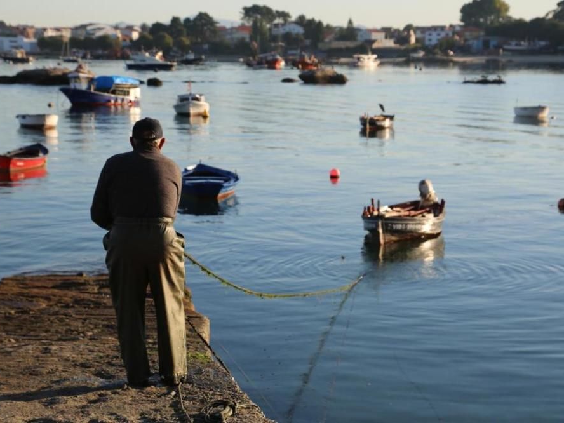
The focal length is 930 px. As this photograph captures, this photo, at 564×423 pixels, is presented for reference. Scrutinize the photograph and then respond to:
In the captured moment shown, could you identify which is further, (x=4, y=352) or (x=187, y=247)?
(x=187, y=247)

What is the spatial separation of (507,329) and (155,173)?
10254 mm

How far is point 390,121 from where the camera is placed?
201 ft

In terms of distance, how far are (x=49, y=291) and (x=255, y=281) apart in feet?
24.5

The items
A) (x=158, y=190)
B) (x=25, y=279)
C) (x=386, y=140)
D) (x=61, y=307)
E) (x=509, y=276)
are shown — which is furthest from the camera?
(x=386, y=140)

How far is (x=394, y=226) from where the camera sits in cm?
2412

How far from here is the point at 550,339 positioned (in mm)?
16143

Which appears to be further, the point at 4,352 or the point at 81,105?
the point at 81,105

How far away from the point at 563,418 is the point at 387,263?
10.7m

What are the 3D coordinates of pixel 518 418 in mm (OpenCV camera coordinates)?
(3080, 2700, 12044)

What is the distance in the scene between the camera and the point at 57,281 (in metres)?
15.0

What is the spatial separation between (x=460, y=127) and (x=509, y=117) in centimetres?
1094

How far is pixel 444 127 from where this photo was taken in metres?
63.8

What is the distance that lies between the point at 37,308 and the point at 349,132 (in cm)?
4814

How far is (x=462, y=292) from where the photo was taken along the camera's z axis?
19836 mm

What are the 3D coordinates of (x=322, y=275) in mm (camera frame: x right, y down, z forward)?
(944, 1471, 21338)

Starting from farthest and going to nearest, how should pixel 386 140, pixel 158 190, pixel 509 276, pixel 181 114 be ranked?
1. pixel 181 114
2. pixel 386 140
3. pixel 509 276
4. pixel 158 190

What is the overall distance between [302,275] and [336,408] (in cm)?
922

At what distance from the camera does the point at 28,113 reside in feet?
242

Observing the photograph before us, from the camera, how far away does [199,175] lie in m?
32.5

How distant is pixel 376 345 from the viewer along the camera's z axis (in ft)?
51.1

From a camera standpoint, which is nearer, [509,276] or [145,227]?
[145,227]

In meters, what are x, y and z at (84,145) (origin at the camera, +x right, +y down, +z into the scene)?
(-10.90, -3.67, 51.26)
